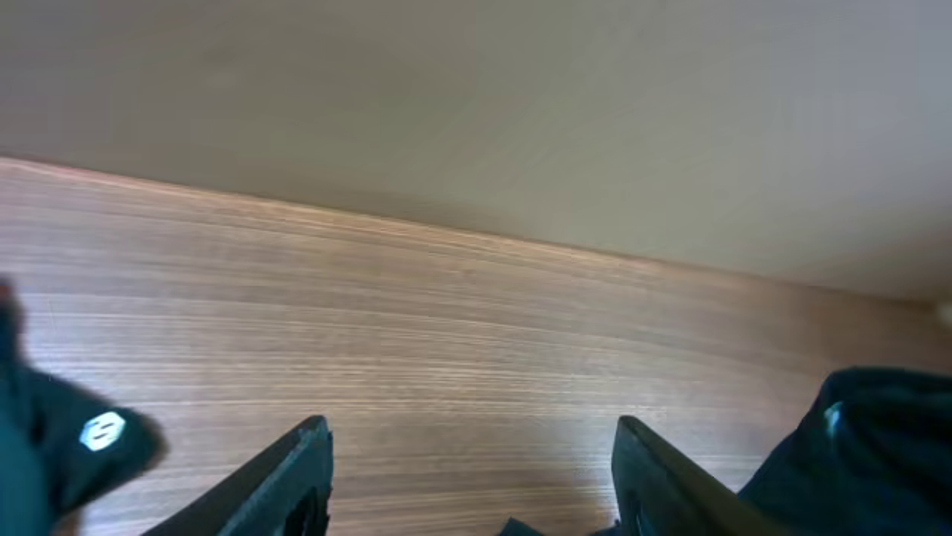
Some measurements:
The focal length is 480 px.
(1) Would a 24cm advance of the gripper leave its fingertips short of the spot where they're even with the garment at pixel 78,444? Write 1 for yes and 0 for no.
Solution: 0
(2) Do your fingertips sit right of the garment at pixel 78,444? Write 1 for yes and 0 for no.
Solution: 1
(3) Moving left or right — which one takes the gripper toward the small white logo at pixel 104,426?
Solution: left
